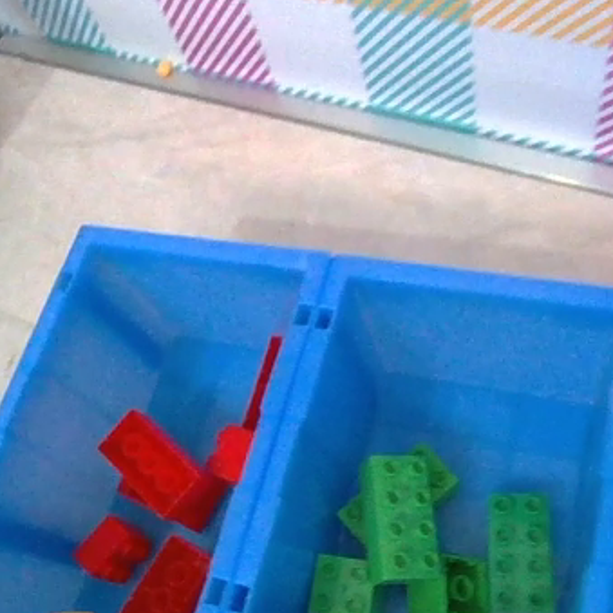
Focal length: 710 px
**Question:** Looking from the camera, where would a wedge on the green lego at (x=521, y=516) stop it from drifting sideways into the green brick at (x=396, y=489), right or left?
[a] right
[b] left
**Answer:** [b]

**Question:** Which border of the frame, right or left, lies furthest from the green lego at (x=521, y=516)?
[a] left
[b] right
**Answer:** [a]

